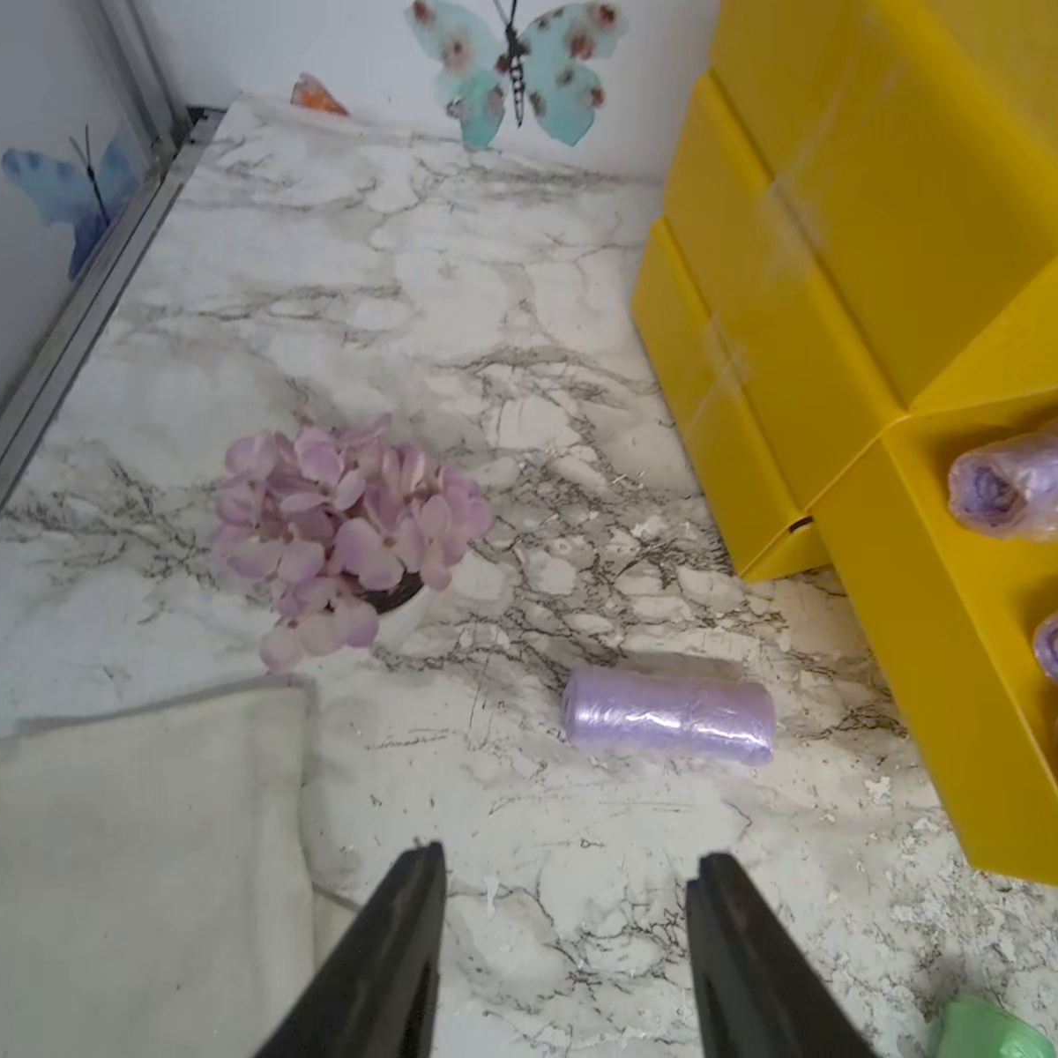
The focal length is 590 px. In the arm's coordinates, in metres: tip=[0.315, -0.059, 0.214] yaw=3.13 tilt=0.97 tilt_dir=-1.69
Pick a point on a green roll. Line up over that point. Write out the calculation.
Green roll: at (971, 1023)
Where the gripper would land: (489, 878)
Error right in the image ≈ 0.209 m
Error up in the image ≈ -0.052 m
Image right, in the arm's axes = (cos(yaw), sin(yaw)) = (cos(3.13), sin(3.13)) = (-1.000, 0.012)
Image up, in the arm's axes = (-sin(yaw), cos(yaw)) = (-0.012, -1.000)
Move = error right * image right + error up * image up = 0.209 * (-1.000, 0.012) + (-0.052) * (-0.012, -1.000) = (-0.208, 0.055) m
New position = tip + move = (0.315, -0.059) + (-0.208, 0.055) = (0.107, -0.004) m
Length of the move = sqrt((-0.208)^2 + 0.055^2) = 0.215 m
Already lined up (within 0.02 m)? 0.215 >= 0.02, so no
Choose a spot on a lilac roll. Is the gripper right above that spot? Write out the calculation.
Lilac roll: at (624, 711)
Where the gripper would land: (489, 878)
Error right in the image ≈ 0.057 m
Error up in the image ≈ 0.065 m
Image right, in the arm's axes = (cos(yaw), sin(yaw)) = (cos(3.13), sin(3.13)) = (-1.000, 0.012)
Image up, in the arm's axes = (-sin(yaw), cos(yaw)) = (-0.012, -1.000)
Move = error right * image right + error up * image up = 0.057 * (-1.000, 0.012) + 0.065 * (-0.012, -1.000) = (-0.058, -0.064) m
New position = tip + move = (0.315, -0.059) + (-0.058, -0.064) = (0.257, -0.123) m
Length of the move = sqrt((-0.058)^2 + (-0.064)^2) = 0.086 m
Lined up (within 0.02 m)? 0.086 >= 0.02, so no
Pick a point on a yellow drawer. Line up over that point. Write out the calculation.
Yellow drawer: at (953, 597)
Where the gripper would land: (489, 878)
Error right in the image ≈ 0.154 m
Error up in the image ≈ 0.083 m
Image right, in the arm's axes = (cos(yaw), sin(yaw)) = (cos(3.13), sin(3.13)) = (-1.000, 0.012)
Image up, in the arm's axes = (-sin(yaw), cos(yaw)) = (-0.012, -1.000)
Move = error right * image right + error up * image up = 0.154 * (-1.000, 0.012) + 0.083 * (-0.012, -1.000) = (-0.155, -0.081) m
New position = tip + move = (0.315, -0.059) + (-0.155, -0.081) = (0.160, -0.140) m
Length of the move = sqrt((-0.155)^2 + (-0.081)^2) = 0.175 m
Already lined up (within 0.02 m)? 0.175 >= 0.02, so no
